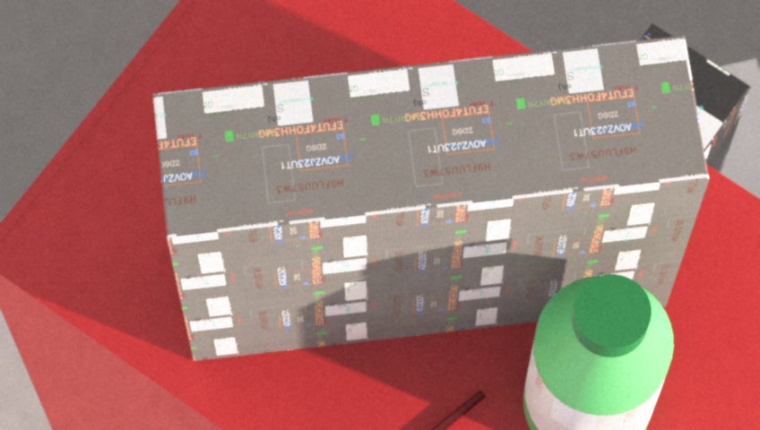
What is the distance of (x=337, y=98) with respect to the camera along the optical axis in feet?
3.40

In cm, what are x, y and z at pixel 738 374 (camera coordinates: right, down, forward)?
(15.6, 6.9, 116.8)

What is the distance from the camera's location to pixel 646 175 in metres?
1.03

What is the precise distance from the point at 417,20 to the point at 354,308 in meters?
0.16

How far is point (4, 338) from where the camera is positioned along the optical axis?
1.71 metres

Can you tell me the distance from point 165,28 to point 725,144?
1.587 feet

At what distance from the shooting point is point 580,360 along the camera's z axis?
105.7cm

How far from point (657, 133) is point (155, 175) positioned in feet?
0.87

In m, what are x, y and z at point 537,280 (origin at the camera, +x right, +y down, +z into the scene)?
(0.065, 0.027, 1.120)

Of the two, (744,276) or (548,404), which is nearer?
(548,404)

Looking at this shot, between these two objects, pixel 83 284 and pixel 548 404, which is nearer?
pixel 548 404

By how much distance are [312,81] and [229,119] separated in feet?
0.12

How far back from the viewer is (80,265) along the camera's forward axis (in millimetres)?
1183

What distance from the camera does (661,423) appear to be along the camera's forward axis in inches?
45.68

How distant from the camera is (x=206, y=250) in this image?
1.03 metres

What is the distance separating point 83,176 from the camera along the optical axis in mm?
1197

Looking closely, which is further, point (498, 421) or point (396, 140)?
point (498, 421)
